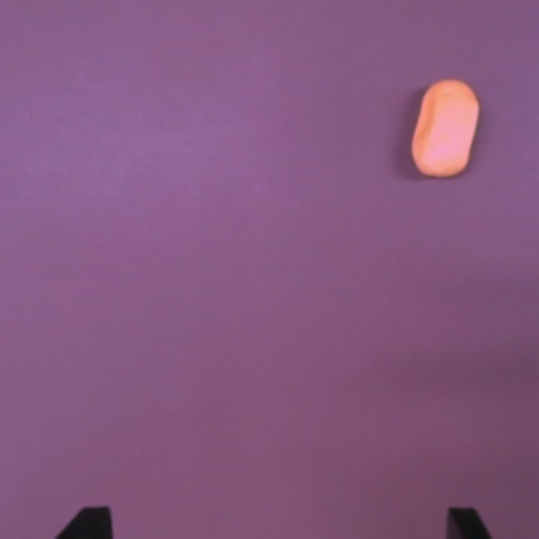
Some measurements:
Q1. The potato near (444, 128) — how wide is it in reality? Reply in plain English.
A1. I'd put it at 5.8cm.

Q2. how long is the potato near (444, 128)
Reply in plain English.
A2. Around 9.2cm, longest side.

